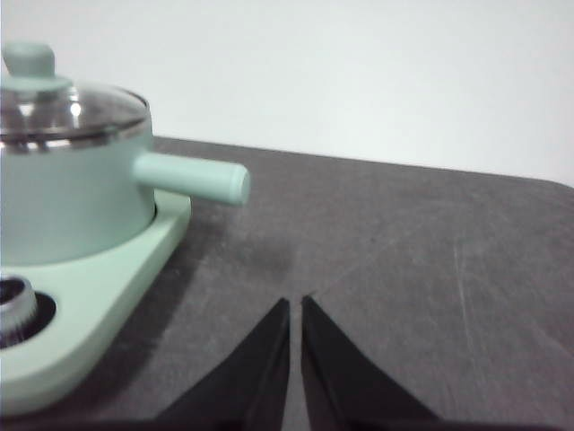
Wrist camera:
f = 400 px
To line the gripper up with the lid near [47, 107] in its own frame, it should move 16 cm left and 4 cm up.
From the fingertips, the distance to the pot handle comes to 18 cm.
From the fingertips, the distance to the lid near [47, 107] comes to 24 cm.
